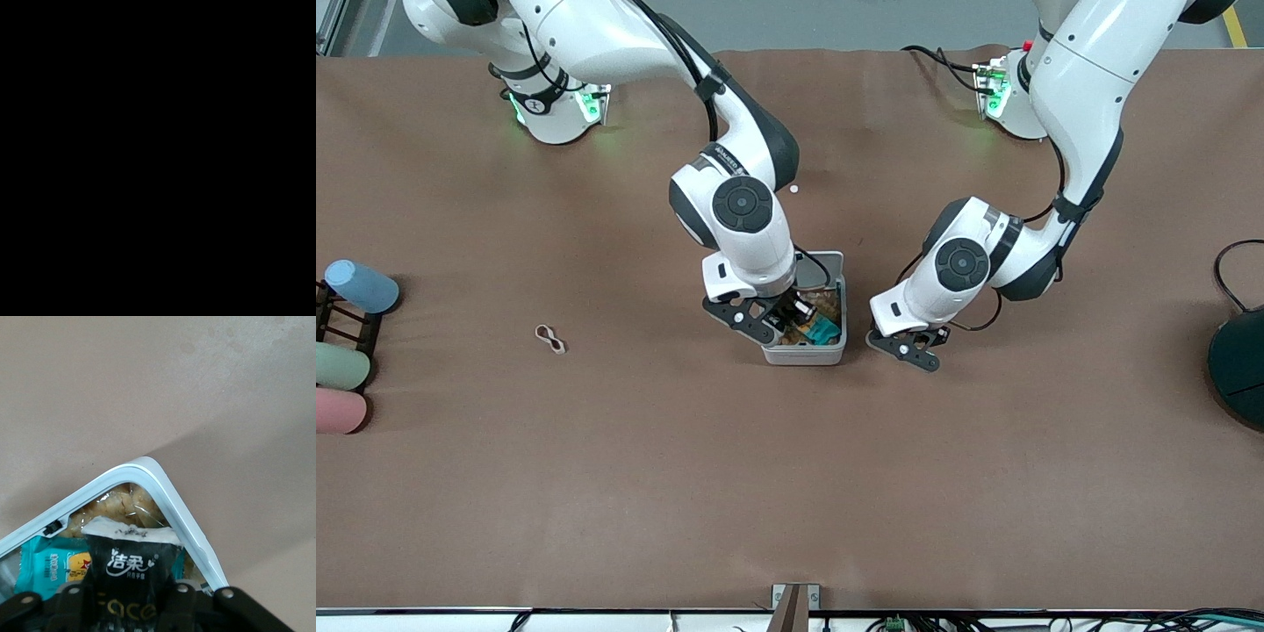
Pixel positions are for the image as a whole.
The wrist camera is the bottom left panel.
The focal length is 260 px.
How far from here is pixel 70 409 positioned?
26.2 centimetres

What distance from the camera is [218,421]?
259 mm

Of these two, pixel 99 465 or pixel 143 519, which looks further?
pixel 99 465

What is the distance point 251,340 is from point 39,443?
238 mm

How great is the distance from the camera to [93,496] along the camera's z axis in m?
0.150

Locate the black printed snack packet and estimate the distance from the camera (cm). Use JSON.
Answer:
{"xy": [132, 570], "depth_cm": 11.5}

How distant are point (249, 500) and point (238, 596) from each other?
0.174 m

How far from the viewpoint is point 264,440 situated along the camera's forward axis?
0.852 ft

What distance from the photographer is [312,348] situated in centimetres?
24.4

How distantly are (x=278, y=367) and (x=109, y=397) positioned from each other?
0.167 metres

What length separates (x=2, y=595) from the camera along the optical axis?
181 mm

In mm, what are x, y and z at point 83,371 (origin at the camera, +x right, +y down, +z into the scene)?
(-76, -105, 256)

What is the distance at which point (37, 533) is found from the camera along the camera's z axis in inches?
6.21

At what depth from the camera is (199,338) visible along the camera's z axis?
0.247 meters

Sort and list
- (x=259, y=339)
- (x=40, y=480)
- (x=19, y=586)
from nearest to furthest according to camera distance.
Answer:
1. (x=19, y=586)
2. (x=259, y=339)
3. (x=40, y=480)

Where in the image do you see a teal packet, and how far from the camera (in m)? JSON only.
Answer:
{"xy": [50, 570], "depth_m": 0.158}

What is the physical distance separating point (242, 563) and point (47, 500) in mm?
225

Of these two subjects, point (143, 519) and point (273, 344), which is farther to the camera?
point (273, 344)

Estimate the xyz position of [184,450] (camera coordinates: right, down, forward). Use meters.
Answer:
(0.027, -0.024, 0.265)
